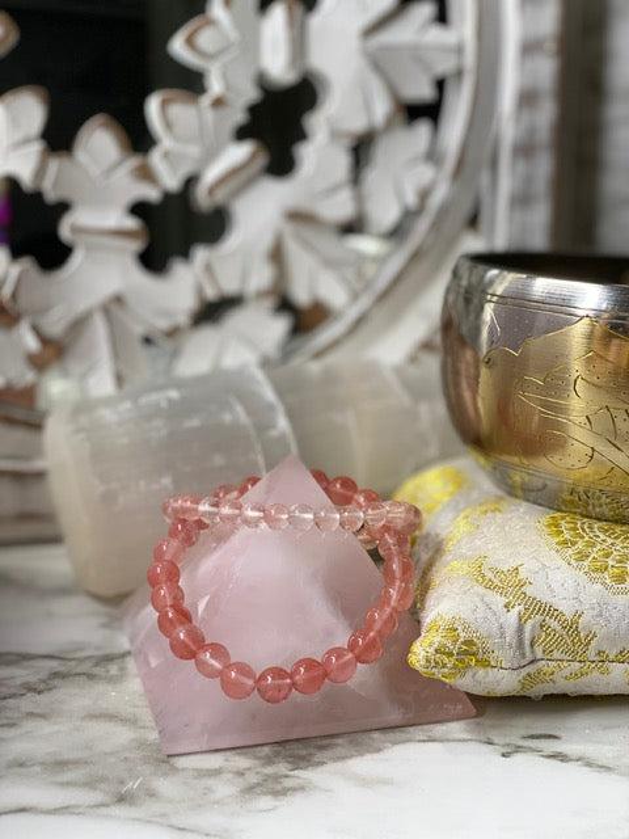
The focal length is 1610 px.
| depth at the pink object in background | 15.2 inches |
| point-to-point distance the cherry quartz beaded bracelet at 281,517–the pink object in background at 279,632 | 1.1 inches |
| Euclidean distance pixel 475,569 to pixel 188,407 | 4.7 inches |
